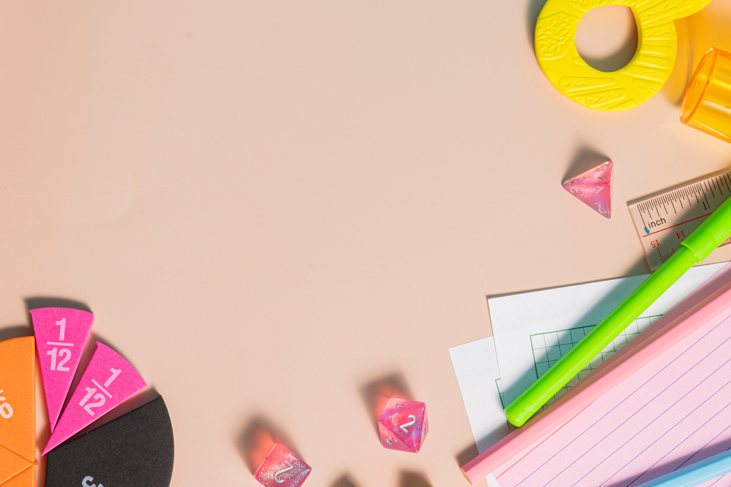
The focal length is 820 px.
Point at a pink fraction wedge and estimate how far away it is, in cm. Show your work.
Location: (59, 351)
Edge pixels: (52, 429), (63, 309)
Apparent size = √((63 − 52)² + (429 − 309)²) = 121 px
True size ≈ 3.9 cm
Depth = focal length × true size / apparent size = 820 × 3.9 / 121 = 26.4 cm
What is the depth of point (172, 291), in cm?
27.3
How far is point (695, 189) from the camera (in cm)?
29.0
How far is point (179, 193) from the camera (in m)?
0.277
